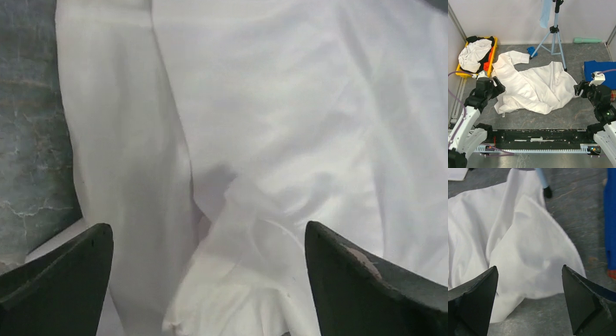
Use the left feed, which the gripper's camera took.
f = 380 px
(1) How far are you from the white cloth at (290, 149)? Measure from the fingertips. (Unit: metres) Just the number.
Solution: 0.182
